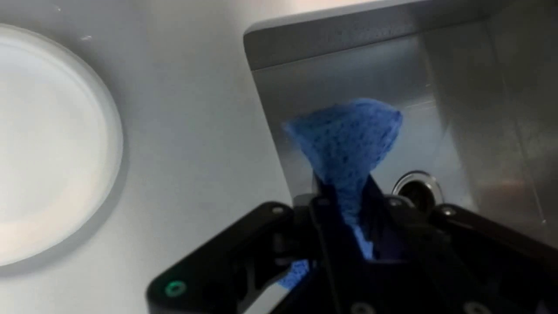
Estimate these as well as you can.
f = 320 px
### In three-dimensional space, how far apart are the surface at column 198, row 254 and the surface at column 401, row 158?
A. 50.6 centimeters
B. 12.9 centimeters
C. 6.5 centimeters
D. 25.5 centimeters
A.

### Would the surface at column 393, row 42 be more than 70 centimeters from the camera in this shot?
A. No
B. Yes
A.

### Could you tell me how far apart the surface at column 191, row 174 and the surface at column 151, row 64 really are?
A. 14.9 centimeters
B. 8.9 centimeters
B.

